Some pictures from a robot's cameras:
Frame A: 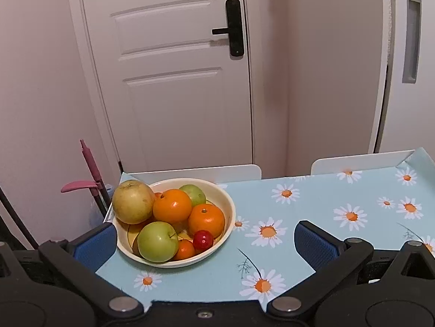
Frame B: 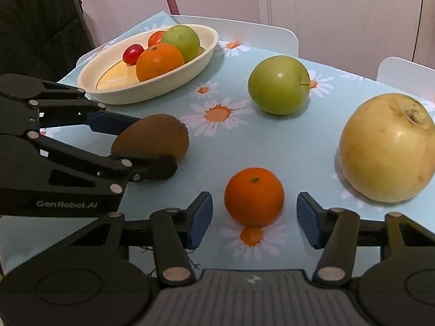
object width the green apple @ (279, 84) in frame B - 2 inches.
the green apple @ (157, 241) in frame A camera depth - 13 inches.
